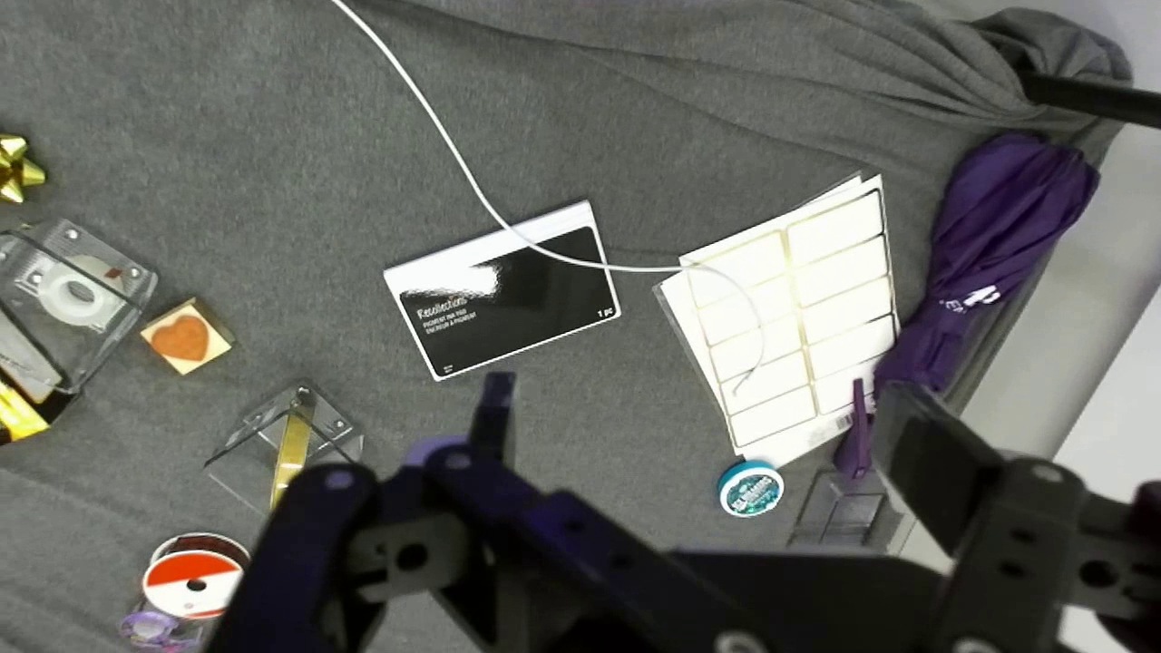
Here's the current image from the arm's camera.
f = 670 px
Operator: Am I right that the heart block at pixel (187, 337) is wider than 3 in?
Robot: no
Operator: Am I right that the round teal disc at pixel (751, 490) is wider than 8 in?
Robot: no
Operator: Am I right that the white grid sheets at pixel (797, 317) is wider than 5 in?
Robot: yes
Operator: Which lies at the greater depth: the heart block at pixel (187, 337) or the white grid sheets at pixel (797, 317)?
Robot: the white grid sheets
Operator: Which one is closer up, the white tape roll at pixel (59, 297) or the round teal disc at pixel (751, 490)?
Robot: the white tape roll
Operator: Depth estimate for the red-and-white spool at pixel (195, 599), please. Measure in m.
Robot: about 0.709 m
